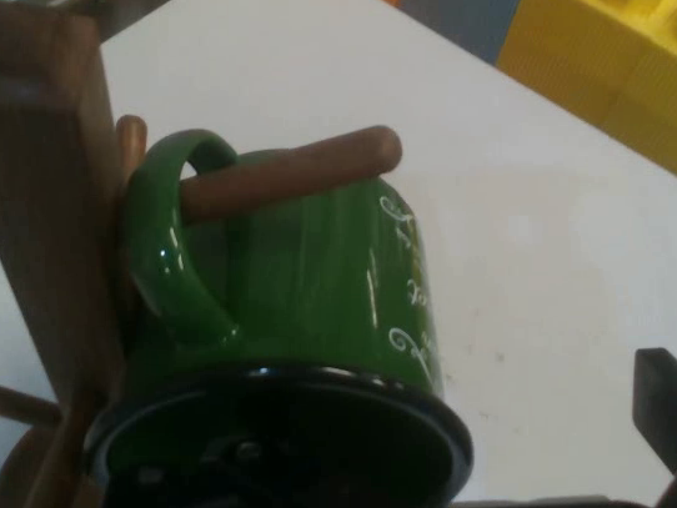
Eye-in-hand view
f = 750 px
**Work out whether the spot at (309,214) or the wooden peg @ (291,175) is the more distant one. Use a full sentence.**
Of the spot at (309,214) and the wooden peg @ (291,175), the camera is farther from the spot at (309,214).

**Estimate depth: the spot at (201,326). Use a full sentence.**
The distance between the lens and the spot at (201,326) is 150 mm.

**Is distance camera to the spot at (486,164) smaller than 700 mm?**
Yes

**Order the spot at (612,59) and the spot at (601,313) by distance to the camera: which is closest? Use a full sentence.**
Comparing the spot at (612,59) and the spot at (601,313), the smaller distance from the camera belongs to the spot at (601,313).

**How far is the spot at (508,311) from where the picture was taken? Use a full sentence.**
Along the camera's viewing axis, the spot at (508,311) is 484 mm out.

